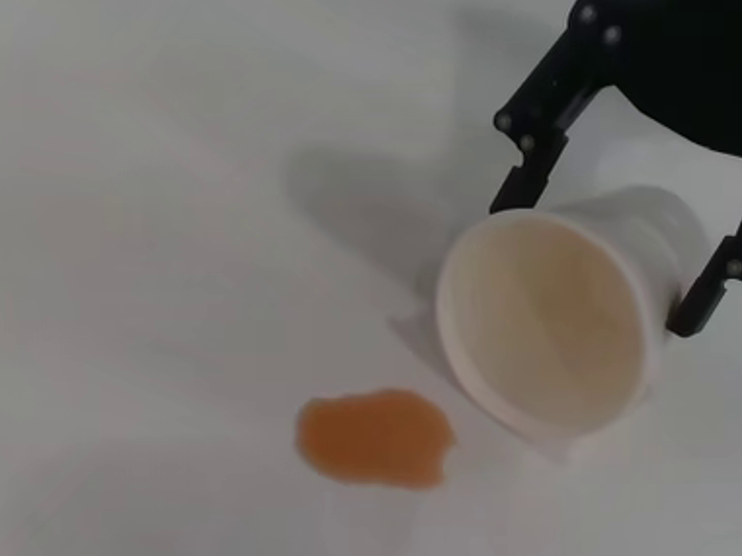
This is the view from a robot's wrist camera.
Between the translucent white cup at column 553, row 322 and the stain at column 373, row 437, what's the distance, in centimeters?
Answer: 7
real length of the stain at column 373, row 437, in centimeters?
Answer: 5
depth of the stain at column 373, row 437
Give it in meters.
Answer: 0.35
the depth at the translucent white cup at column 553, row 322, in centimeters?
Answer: 38
